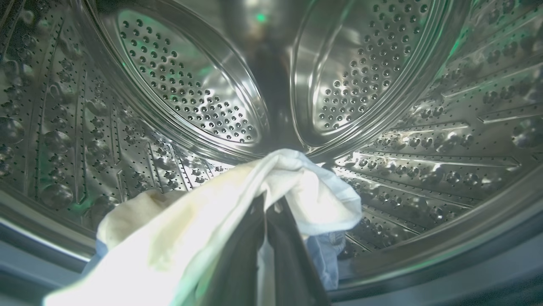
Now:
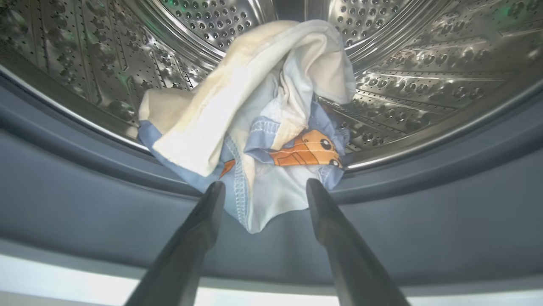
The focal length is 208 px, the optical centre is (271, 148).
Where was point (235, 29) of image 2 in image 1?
[229, 120]
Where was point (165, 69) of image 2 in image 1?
[160, 158]
